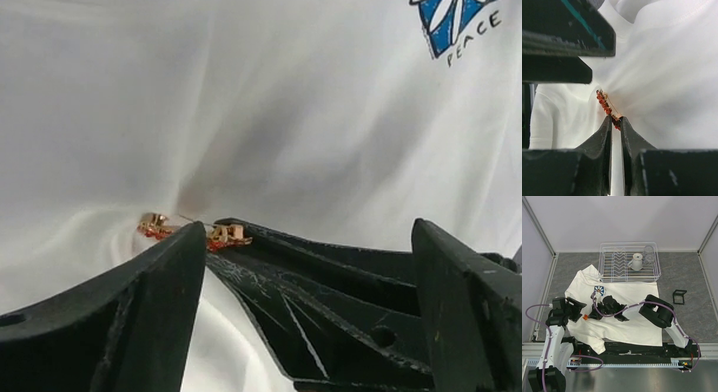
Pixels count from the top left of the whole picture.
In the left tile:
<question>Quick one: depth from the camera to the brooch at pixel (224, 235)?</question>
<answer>18.9 centimeters</answer>
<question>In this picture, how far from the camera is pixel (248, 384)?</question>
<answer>30.2 centimeters</answer>
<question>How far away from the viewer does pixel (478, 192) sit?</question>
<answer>37.5 centimeters</answer>
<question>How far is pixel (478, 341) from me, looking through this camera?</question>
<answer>8.8 centimeters</answer>
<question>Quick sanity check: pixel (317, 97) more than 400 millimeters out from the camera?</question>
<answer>no</answer>
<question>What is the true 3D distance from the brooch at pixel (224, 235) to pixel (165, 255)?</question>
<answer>7.5 centimeters</answer>
